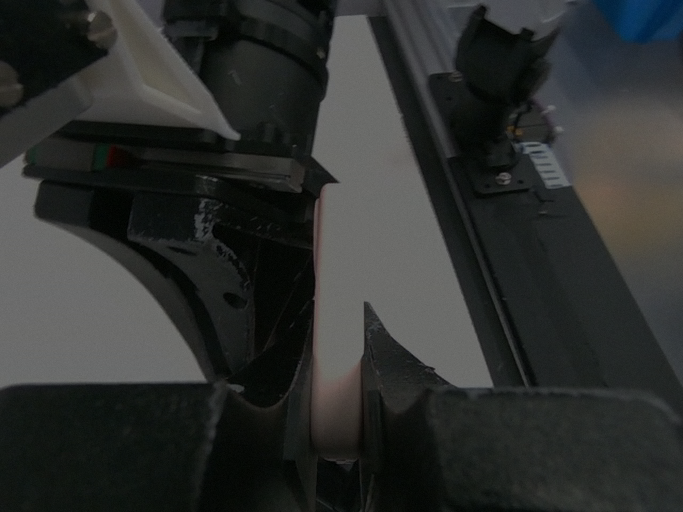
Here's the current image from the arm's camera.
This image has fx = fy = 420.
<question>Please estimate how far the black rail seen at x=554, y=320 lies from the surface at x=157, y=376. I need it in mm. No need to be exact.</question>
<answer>363mm</answer>
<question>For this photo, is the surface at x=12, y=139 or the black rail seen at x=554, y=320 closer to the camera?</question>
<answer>the surface at x=12, y=139</answer>
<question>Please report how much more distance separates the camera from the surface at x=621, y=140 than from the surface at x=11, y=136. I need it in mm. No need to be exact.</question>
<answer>452mm</answer>
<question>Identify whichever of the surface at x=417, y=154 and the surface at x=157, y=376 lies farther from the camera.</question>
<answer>the surface at x=417, y=154</answer>
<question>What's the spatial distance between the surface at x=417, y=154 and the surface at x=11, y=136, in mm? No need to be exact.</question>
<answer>460mm</answer>
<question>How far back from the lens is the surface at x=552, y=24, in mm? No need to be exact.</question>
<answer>357mm</answer>
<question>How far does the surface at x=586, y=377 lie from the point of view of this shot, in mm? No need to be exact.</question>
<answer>371mm</answer>
